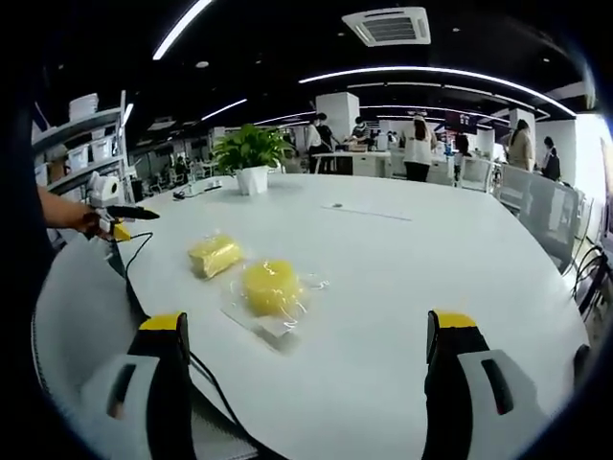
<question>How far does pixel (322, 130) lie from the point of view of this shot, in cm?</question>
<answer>378.6 cm</answer>
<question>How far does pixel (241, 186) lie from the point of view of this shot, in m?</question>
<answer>0.917 m</answer>
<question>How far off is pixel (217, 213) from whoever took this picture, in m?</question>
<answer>0.720 m</answer>
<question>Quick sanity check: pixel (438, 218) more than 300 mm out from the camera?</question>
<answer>yes</answer>
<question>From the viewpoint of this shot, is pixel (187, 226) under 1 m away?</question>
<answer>yes</answer>
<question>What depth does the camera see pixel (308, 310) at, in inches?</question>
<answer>10.1 in</answer>
